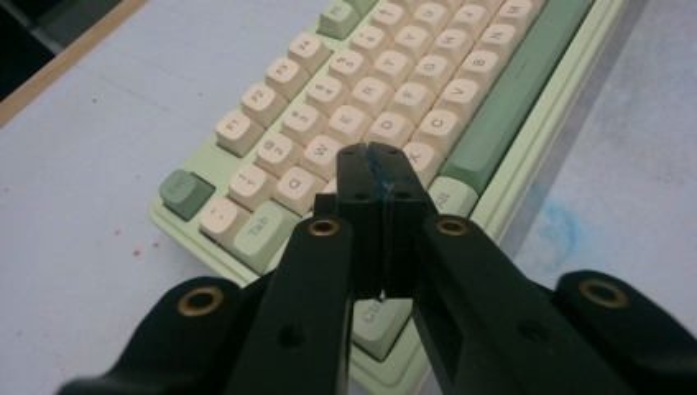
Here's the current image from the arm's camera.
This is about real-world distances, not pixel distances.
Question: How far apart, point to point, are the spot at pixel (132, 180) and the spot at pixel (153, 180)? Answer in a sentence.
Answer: Between the spot at pixel (132, 180) and the spot at pixel (153, 180), the distance is 1.8cm.

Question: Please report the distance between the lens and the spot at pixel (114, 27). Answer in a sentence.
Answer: From where the picture was taken, the spot at pixel (114, 27) is about 36.7cm away.

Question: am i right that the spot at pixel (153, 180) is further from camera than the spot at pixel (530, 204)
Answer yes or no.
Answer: Yes

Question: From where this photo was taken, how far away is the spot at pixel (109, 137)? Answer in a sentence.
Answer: In camera coordinates, the spot at pixel (109, 137) has a depth of 25.5cm.

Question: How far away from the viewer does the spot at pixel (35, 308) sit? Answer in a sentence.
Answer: The camera sees the spot at pixel (35, 308) at a depth of 19.3cm.

